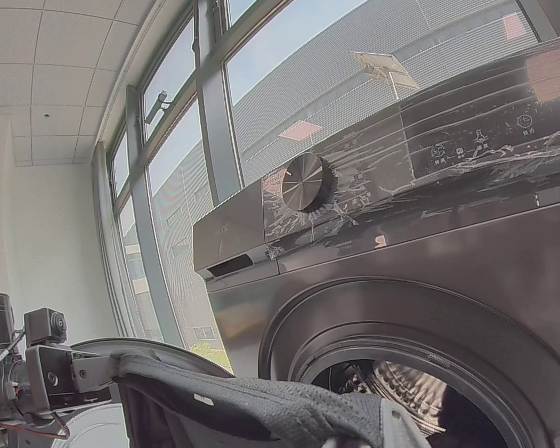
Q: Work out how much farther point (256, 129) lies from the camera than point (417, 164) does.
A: ~1.27 m.
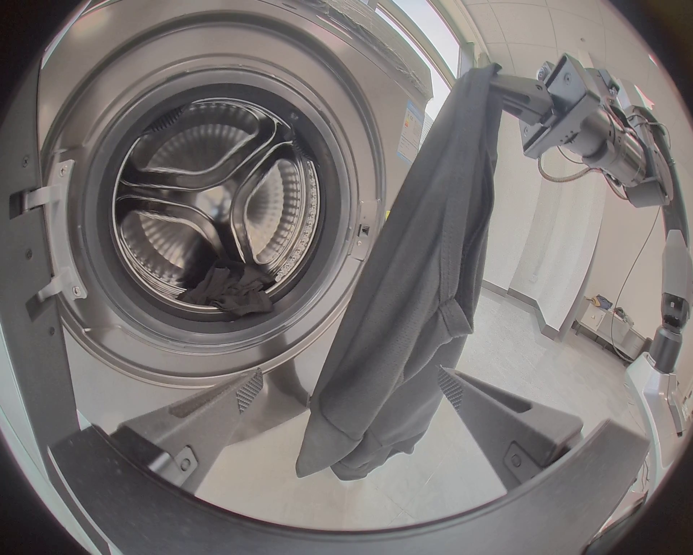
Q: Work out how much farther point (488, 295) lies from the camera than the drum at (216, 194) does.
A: ~1.40 m.
